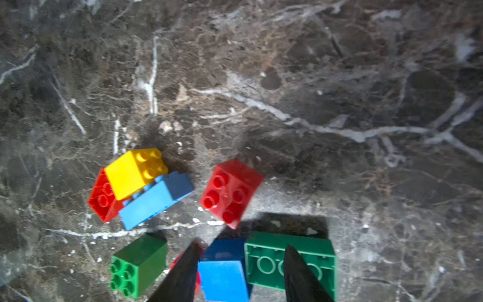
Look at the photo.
**Suppose the yellow brick at (131, 172) stays put and the dark green brick at (321, 263) is blown away from it. Would the dark green brick at (321, 263) drift to the right in the photo?**
Yes

**Would a gripper moving from the dark green brick at (321, 263) to the yellow brick at (131, 172) need to go leftward in the frame?**
Yes

**Where should a text box go to avoid covering the red brick at (102, 201), right or left?**
Right

**If the gripper pulled the light blue brick at (157, 201) sideways toward itself, which way would the light blue brick at (157, 201) slide, right or left, from the camera's view?**
Right

